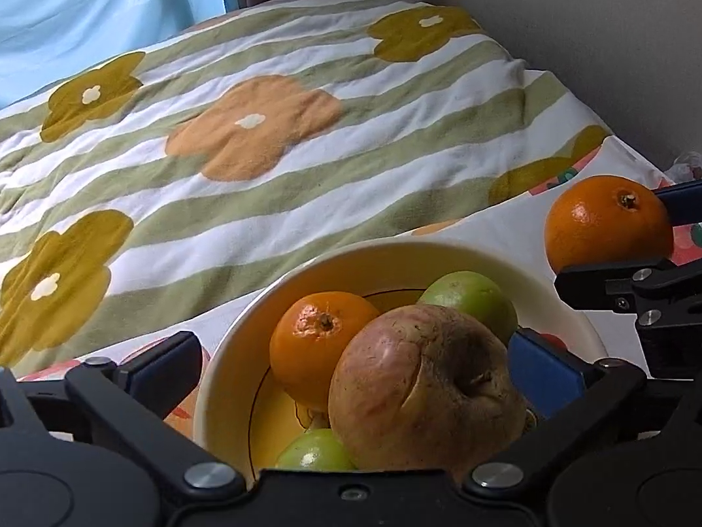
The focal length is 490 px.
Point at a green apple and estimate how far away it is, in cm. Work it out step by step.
Pixel: (466, 291)
Endpoints: (435, 281), (517, 321)
Apparent size = √((517 − 435)² + (321 − 281)²) = 91 px
Actual size ≈ 4.5 cm
Distance from the camera = focal length × actual size ÷ apparent size = 490 × 4.5 ÷ 91 = 24.2 cm
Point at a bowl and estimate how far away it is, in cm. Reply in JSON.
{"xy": [244, 416], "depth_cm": 23.6}
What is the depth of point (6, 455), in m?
0.055
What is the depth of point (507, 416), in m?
0.146
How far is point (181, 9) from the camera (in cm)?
132.0
